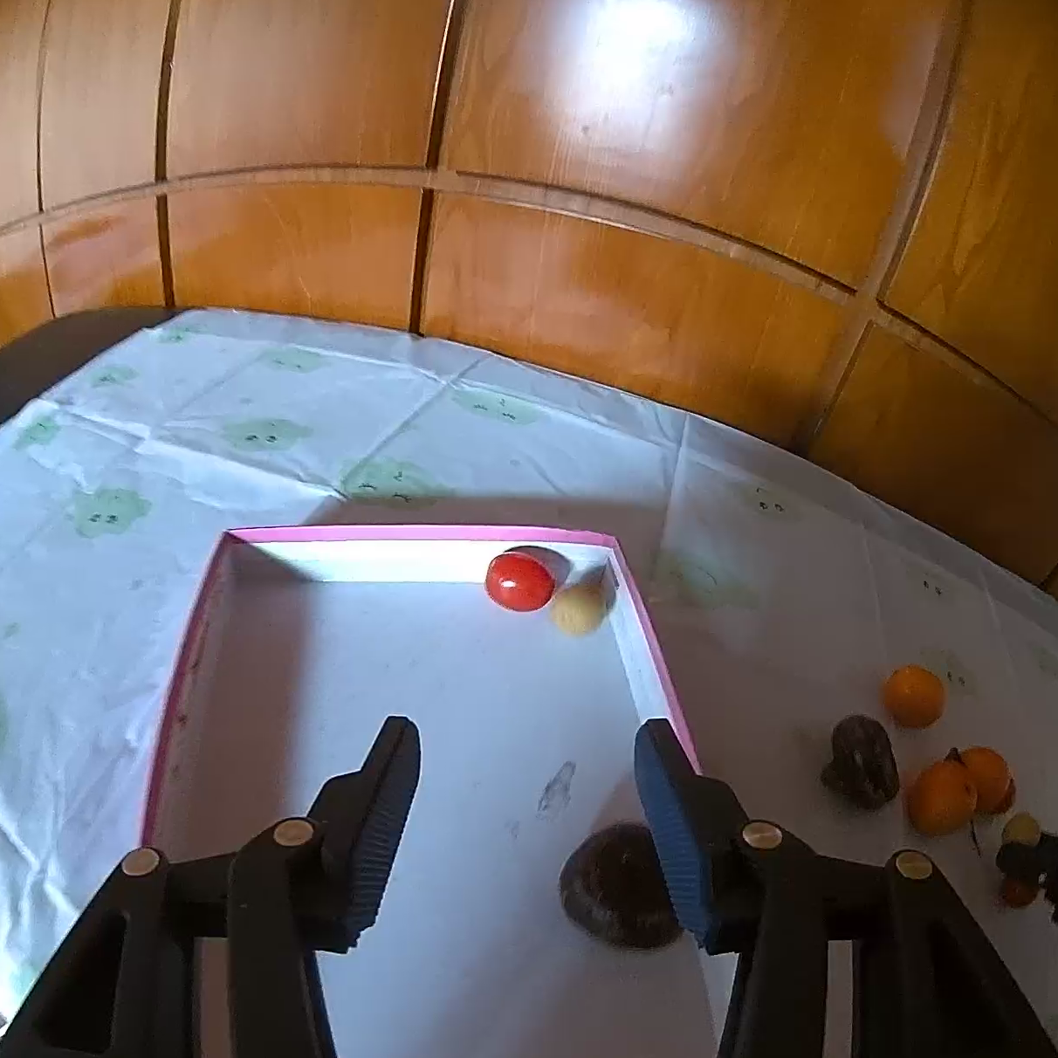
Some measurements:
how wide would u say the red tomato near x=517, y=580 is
Maybe 31 millimetres.
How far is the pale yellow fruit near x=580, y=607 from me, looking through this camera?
Looks like 244 millimetres.
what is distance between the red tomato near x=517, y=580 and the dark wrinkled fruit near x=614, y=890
135 millimetres
